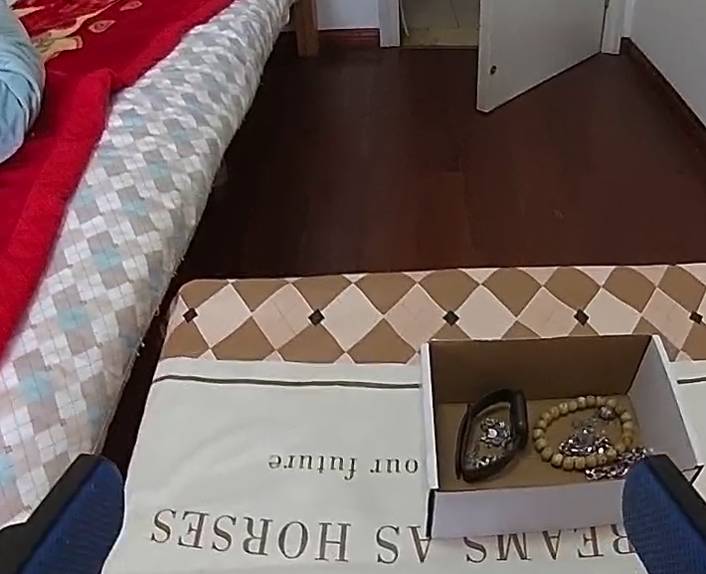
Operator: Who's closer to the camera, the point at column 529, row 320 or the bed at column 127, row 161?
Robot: Should be the point at column 529, row 320.
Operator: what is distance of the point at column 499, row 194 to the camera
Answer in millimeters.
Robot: About 1480 mm from the camera.
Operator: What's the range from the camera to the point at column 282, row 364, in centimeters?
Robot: Close to 52.4 cm.
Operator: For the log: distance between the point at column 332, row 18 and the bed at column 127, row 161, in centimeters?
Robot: About 168.2 cm apart.
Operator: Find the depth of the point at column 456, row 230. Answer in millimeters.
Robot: I'd say 1386 mm.
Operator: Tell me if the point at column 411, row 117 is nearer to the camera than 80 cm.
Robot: no
